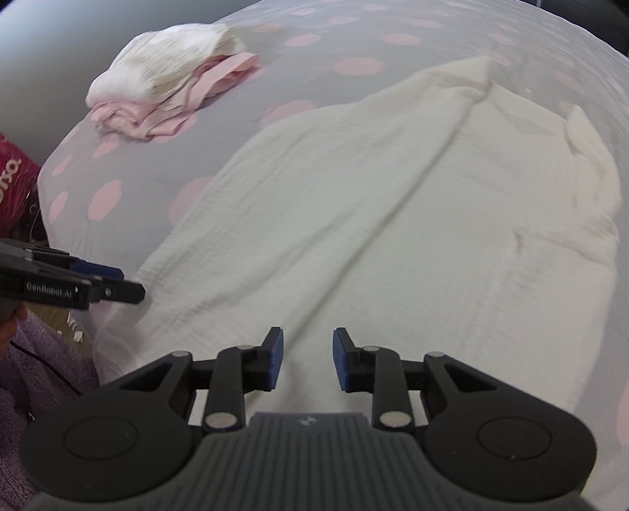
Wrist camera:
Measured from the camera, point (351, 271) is 228 mm away.
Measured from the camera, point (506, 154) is 260 mm away.
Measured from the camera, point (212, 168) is 319 mm away.
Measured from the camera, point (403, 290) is 215 mm away.
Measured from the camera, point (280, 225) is 262 mm away.
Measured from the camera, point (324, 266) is 233 mm away.
